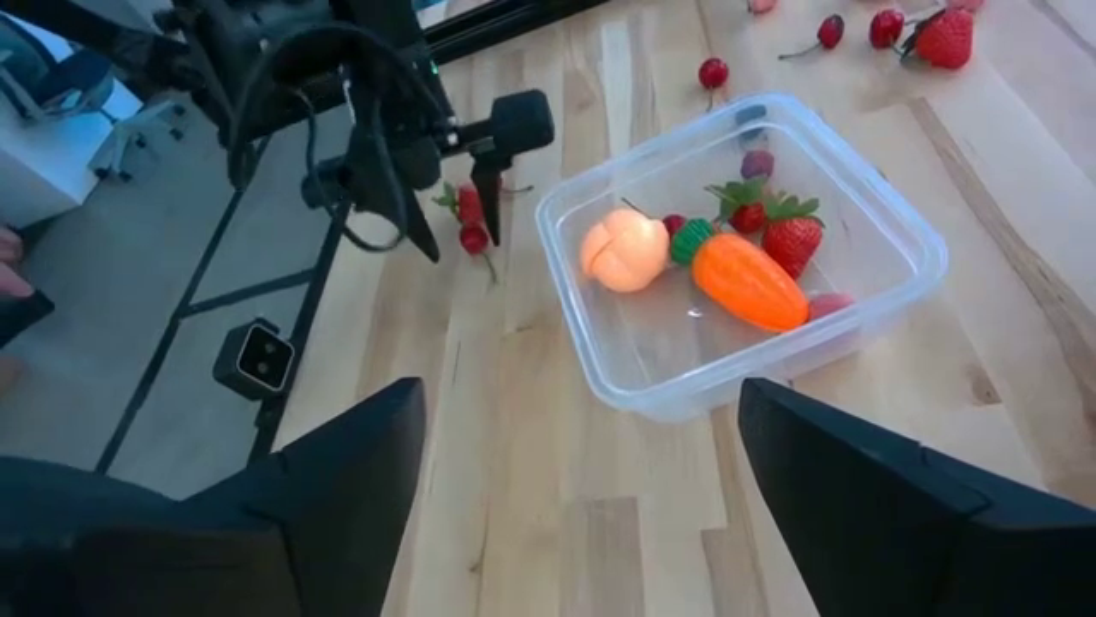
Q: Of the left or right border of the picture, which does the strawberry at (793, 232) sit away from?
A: left
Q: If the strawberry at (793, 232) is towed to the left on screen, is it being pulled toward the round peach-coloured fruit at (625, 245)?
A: yes
